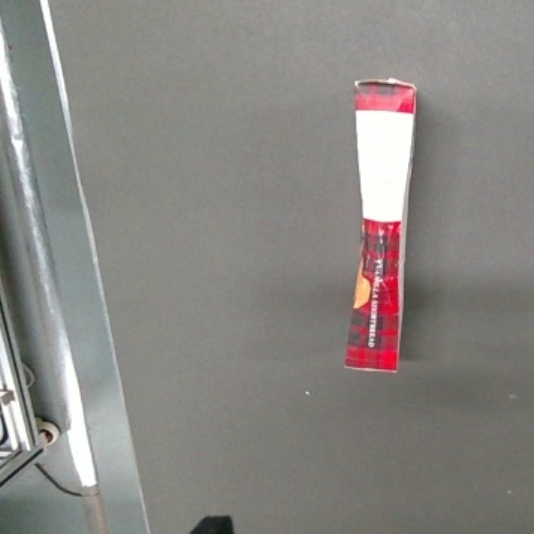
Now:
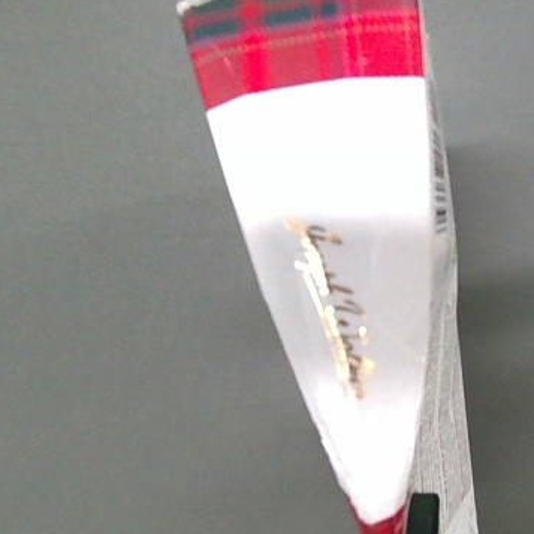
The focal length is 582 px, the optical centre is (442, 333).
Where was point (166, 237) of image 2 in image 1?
[278, 111]
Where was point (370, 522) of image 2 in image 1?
moved
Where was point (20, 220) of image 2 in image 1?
[191, 85]
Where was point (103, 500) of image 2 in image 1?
[205, 276]
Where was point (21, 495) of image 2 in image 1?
[153, 264]
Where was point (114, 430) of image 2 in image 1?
[221, 230]
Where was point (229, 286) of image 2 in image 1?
[310, 149]
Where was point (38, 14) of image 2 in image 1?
out of view
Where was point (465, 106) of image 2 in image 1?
[470, 62]
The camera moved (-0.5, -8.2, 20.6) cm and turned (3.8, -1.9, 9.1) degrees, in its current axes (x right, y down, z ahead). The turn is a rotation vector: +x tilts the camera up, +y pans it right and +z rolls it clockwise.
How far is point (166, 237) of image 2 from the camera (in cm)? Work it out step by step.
Same point in image 1: (278, 111)
Lens distortion: small
With the camera's turn undone = (278, 111) rotated by (-3.8, 1.9, -9.1) degrees = (273, 182)
Shift in x = 273 - 166 = 107 px
Pixels from centre = 273 - 442 = -169 px
Depth = (focal length * move right - pixels from centre * move ahead) / shift = (582 * (-0.5) - (-169) * 20.6) / 107 = (-291 - (-3481.4)) / 107 = 3190.4 / 107 = 29.8 cm
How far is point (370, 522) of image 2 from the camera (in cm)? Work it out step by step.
Same point in image 1: it moved, so can't triangulate
Estimated depth: about 11.5 cm
